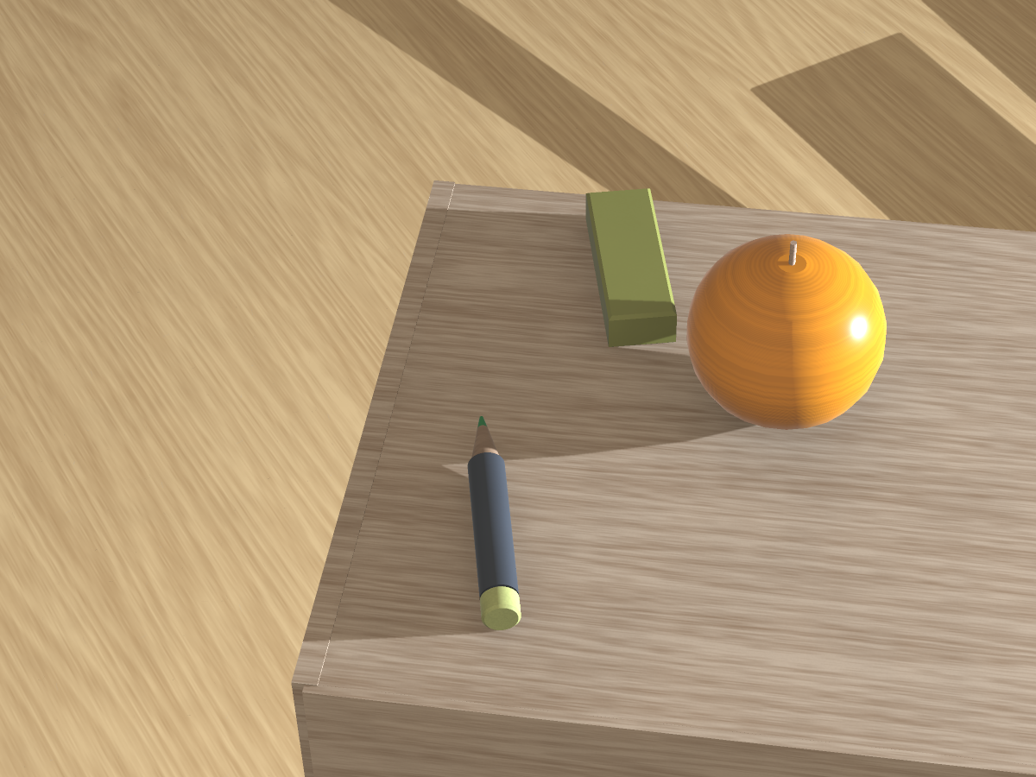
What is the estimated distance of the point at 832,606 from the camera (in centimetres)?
83.1

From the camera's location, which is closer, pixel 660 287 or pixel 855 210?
pixel 660 287

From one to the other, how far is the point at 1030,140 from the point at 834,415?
2.58m

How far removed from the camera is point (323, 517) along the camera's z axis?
2840mm

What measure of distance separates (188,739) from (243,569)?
260 mm

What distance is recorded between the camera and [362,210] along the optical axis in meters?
3.27

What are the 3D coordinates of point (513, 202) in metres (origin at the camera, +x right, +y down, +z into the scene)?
(-0.002, -0.082, 0.999)

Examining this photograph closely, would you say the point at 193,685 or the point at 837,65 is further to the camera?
the point at 837,65

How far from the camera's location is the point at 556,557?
850mm

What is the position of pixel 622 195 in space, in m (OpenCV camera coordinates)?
(0.045, -0.083, 0.973)

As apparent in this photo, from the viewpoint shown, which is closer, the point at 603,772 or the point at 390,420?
the point at 603,772

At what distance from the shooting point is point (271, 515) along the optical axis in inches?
111.95

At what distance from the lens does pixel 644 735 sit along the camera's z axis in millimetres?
794

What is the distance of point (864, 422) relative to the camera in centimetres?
89.8

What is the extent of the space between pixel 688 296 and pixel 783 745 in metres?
0.23

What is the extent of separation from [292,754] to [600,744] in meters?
1.82

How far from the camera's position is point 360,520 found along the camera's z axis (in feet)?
2.84
